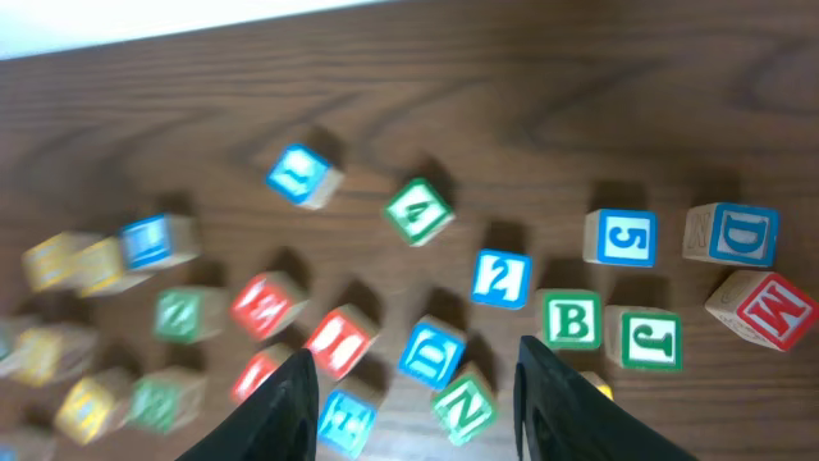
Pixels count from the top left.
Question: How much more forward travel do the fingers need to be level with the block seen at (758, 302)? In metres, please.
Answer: 0.107m

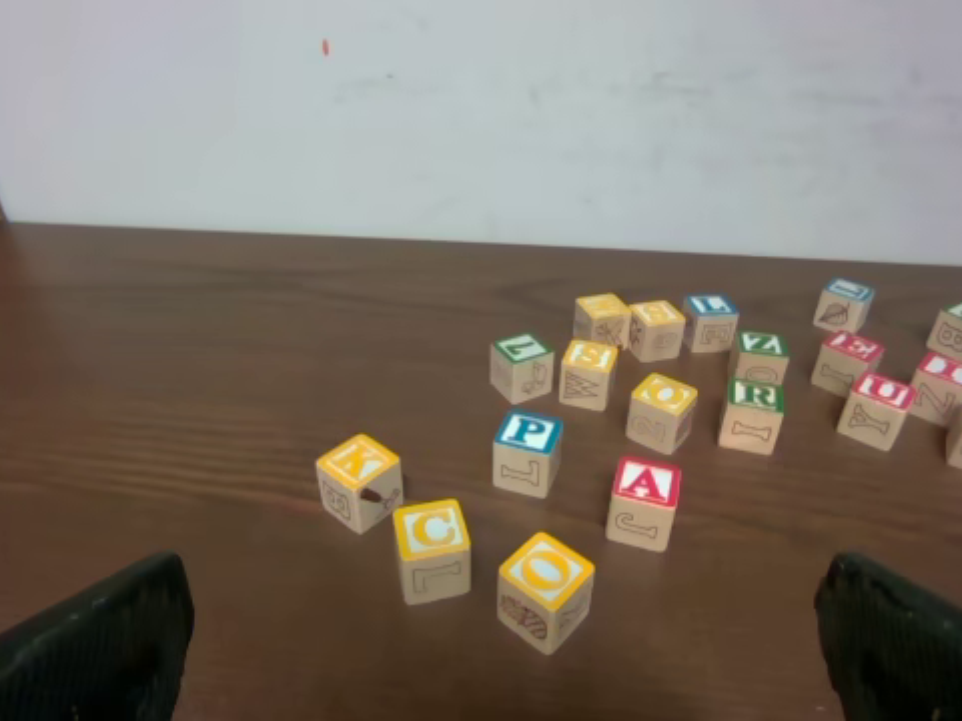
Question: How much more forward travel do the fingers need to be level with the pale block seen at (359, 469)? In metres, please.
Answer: 0.186m

